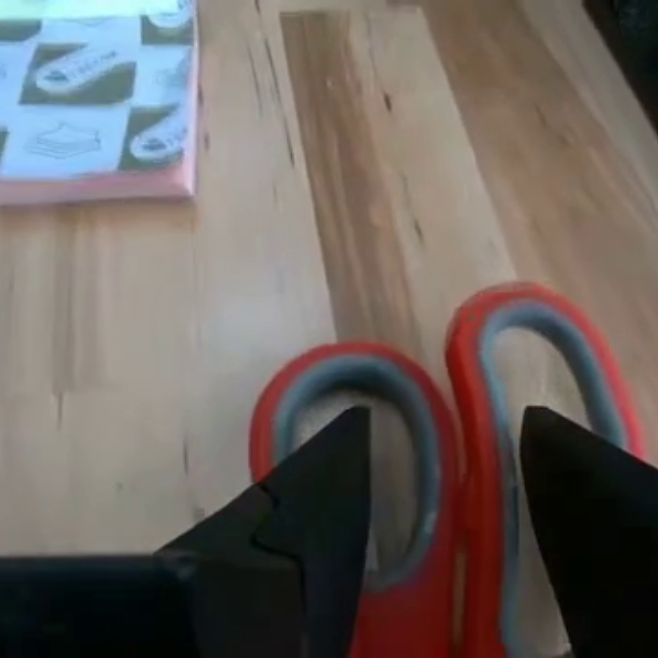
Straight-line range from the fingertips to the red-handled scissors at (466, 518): 1.6 centimeters.
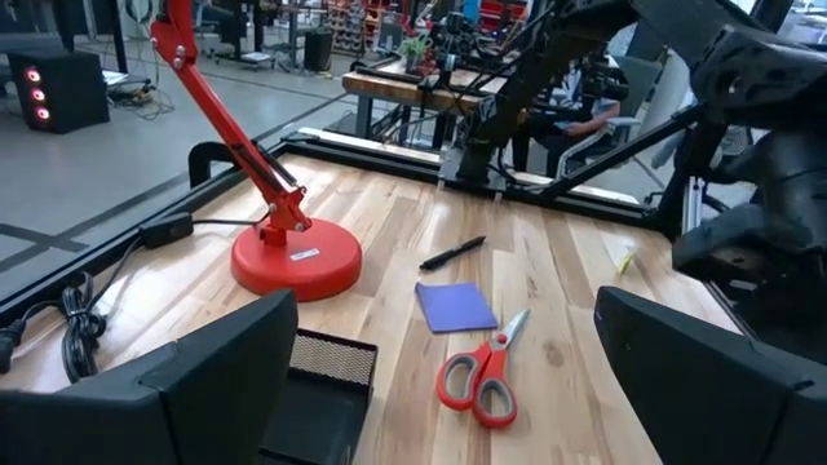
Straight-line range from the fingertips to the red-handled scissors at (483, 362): 31.1 centimeters.
